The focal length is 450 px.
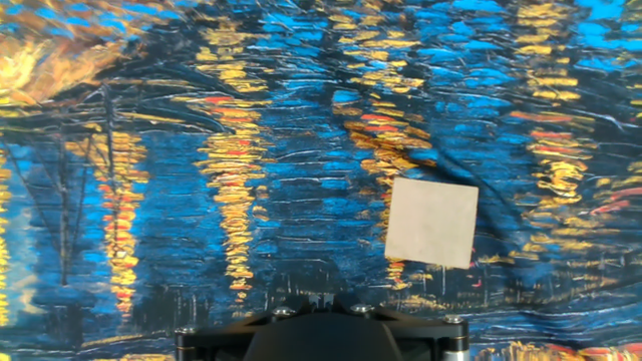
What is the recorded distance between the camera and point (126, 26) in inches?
16.81

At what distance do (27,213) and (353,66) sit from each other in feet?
1.126

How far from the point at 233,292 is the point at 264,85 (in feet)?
0.618

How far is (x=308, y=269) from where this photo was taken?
0.400 meters

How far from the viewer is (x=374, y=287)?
1.278 feet

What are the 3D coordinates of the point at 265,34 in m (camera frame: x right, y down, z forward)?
(-0.053, -0.137, 0.407)

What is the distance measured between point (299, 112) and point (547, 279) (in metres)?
0.249

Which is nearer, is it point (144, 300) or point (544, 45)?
point (544, 45)

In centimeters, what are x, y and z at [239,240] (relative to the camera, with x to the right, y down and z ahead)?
(-7.8, 4.8, 41.0)

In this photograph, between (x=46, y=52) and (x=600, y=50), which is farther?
(x=46, y=52)

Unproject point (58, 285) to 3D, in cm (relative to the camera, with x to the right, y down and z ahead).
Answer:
(-25.5, 9.4, 43.5)

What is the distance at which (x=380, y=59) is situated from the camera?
39.3 centimetres

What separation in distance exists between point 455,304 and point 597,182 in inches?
5.93

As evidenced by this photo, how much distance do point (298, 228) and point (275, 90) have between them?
12.5cm

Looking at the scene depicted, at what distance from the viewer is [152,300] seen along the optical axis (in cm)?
42.1

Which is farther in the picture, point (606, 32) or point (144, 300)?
point (144, 300)

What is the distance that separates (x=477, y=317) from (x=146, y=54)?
0.377 meters

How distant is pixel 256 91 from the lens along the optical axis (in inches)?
16.10

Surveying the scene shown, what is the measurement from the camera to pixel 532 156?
37.3 centimetres

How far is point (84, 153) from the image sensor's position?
433 millimetres

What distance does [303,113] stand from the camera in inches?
15.82
